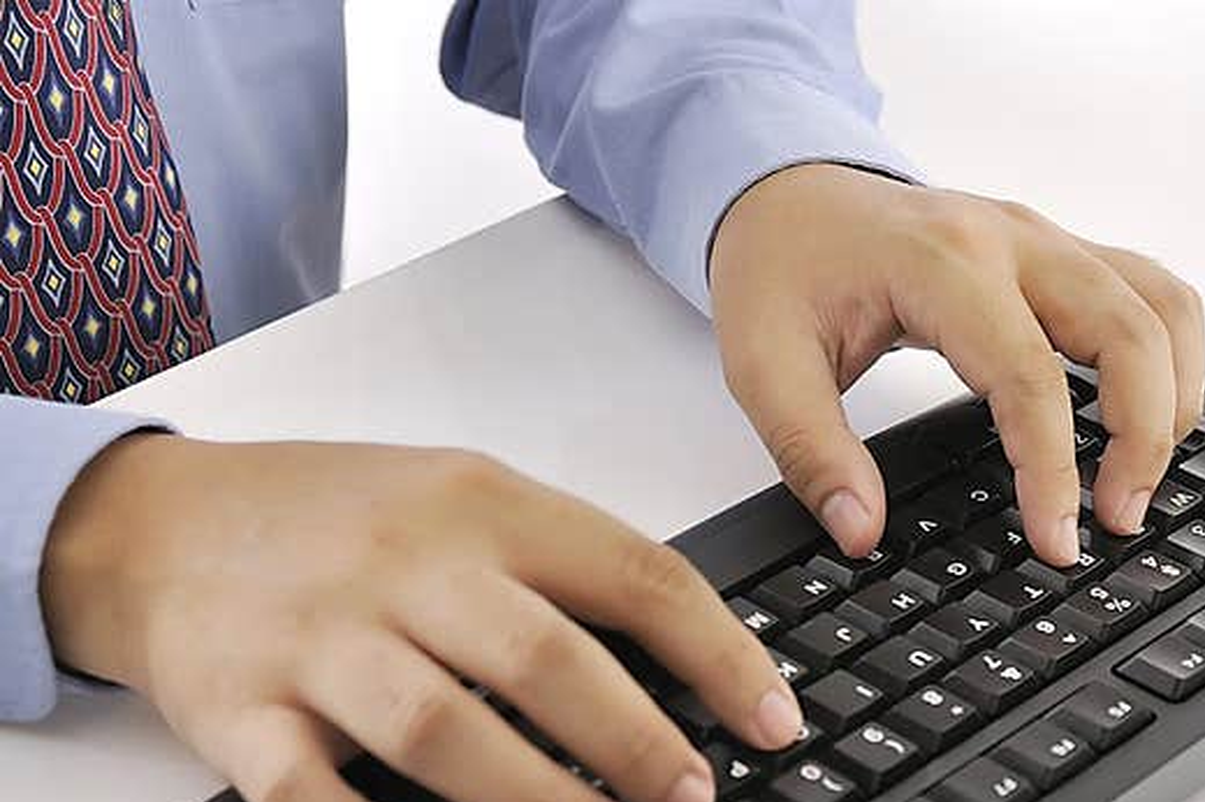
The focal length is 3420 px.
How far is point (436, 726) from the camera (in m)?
0.71
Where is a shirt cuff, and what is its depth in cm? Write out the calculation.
Position in the image: (751, 154)
Edges: (645, 249), (844, 100)
Span in pixels = sqrt((844 - 645)^2 + (249 - 100)^2) = 249 px
True span ≈ 6.8 cm
Depth = focal length * true span / span in pixels = 3420 * 6.8 / 249 = 93.4 cm
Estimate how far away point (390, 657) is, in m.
0.72
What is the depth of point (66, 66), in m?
0.96
